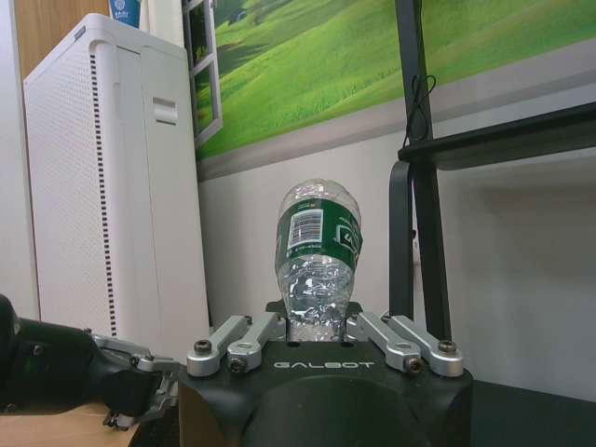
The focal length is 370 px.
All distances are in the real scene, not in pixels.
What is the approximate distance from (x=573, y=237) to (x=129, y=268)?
3.309 ft

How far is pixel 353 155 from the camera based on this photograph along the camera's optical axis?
3.340 ft

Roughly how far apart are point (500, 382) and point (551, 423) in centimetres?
18.3

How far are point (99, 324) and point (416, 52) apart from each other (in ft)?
3.323

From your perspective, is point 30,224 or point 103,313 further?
point 30,224

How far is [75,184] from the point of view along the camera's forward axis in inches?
39.57

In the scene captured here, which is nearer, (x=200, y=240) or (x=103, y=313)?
(x=103, y=313)

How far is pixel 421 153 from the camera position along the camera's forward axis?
0.612 metres

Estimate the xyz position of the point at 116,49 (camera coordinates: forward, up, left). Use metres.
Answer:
(0.946, 0.465, 0.463)

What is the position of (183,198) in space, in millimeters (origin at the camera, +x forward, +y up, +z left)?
(1083, 83, 325)

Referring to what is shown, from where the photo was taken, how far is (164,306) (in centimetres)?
100.5

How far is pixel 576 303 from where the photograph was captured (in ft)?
2.373

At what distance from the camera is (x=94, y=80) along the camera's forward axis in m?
0.919

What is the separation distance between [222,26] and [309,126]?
0.572 metres

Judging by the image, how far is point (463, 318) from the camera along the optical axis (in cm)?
85.9

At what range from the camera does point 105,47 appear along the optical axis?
922mm

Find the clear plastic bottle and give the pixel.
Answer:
[318, 251]

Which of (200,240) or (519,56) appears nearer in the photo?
(519,56)
